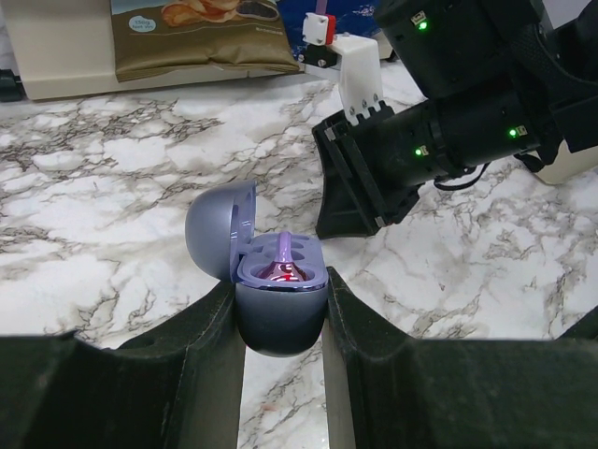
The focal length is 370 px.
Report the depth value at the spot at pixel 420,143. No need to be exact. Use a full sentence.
Relative to the camera, the spot at pixel 420,143 sits at a depth of 25 cm.

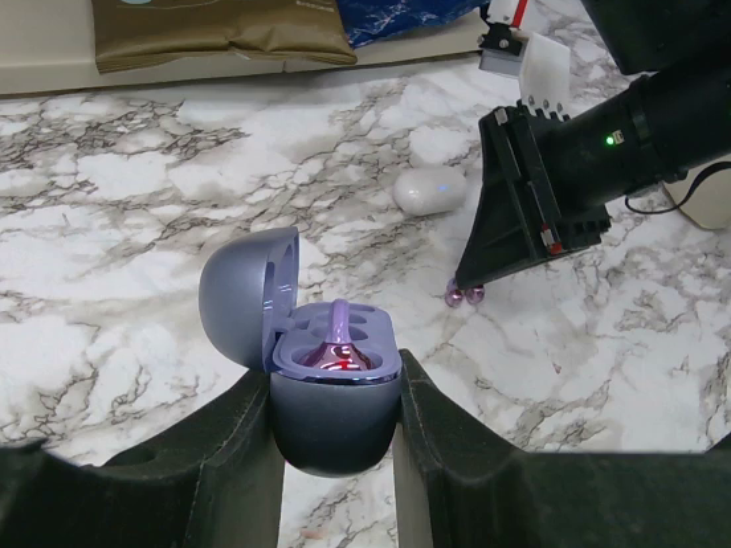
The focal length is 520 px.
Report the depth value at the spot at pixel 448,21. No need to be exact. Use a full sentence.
Relative to the camera, the spot at pixel 448,21 sits at a depth of 48 cm.

